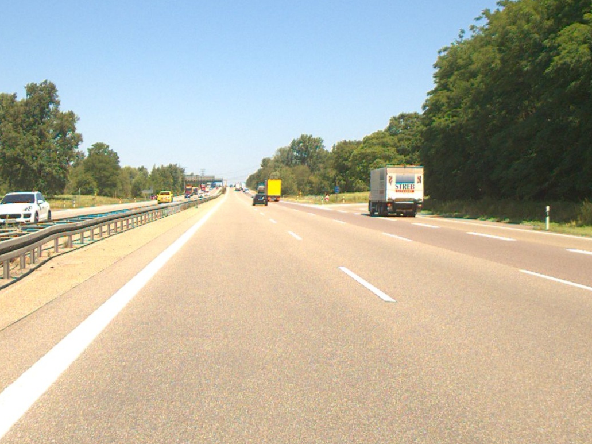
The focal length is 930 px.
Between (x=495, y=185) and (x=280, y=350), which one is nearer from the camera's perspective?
(x=280, y=350)

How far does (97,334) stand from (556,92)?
159 ft

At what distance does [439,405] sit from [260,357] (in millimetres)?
2279

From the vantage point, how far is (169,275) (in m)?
17.1

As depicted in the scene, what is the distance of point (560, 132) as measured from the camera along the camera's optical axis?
6075 centimetres

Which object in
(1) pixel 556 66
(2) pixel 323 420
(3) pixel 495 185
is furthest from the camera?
(3) pixel 495 185

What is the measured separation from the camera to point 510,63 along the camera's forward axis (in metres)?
63.3

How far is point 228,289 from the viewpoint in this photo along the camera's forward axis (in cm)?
1473

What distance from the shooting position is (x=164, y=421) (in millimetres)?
6221

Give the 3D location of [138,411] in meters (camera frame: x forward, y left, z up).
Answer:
(6.49, 1.11, -1.26)

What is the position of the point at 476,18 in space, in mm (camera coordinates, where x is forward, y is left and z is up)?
(70854, -13762, 14813)

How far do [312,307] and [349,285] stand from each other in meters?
3.26

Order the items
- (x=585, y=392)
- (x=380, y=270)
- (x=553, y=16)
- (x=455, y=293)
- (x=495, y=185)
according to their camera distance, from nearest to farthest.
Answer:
(x=585, y=392)
(x=455, y=293)
(x=380, y=270)
(x=553, y=16)
(x=495, y=185)

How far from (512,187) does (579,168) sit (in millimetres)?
6358

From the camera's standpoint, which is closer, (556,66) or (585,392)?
(585,392)

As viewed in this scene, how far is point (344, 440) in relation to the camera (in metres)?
5.91

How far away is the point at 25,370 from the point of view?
7912 mm

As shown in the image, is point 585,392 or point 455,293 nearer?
point 585,392

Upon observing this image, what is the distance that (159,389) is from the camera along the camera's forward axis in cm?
719

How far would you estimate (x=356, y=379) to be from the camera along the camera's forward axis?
7.79m

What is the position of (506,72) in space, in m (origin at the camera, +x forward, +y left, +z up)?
(67.35, -15.14, 10.26)

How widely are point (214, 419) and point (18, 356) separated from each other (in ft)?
9.74

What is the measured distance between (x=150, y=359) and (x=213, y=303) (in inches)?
170
